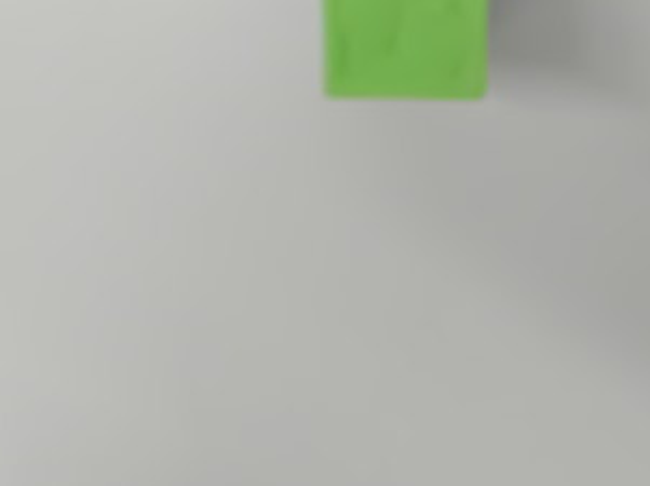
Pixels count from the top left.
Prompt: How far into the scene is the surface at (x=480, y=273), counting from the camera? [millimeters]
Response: About 489 mm from the camera.

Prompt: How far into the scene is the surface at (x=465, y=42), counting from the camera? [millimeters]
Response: About 351 mm from the camera.

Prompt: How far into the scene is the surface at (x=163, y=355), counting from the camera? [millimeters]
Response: About 517 mm from the camera.

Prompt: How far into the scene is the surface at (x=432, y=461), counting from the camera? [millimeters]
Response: About 525 mm from the camera.

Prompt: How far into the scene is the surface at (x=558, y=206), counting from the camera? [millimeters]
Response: About 475 mm from the camera.

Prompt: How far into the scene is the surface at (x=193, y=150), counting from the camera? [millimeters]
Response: About 481 mm from the camera.

